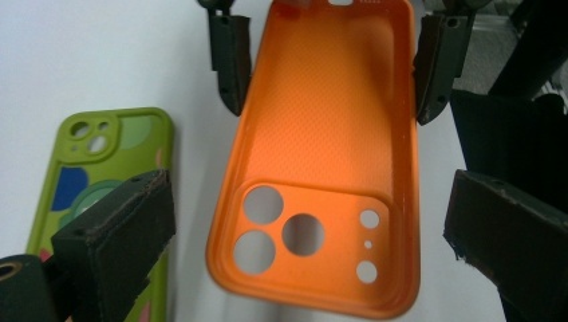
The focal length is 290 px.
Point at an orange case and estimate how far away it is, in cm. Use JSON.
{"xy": [324, 148], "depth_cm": 13.4}
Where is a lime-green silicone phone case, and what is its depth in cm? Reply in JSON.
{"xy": [113, 144], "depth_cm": 19.2}
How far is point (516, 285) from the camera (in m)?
0.068
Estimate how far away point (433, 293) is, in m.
0.172
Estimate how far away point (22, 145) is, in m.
0.204
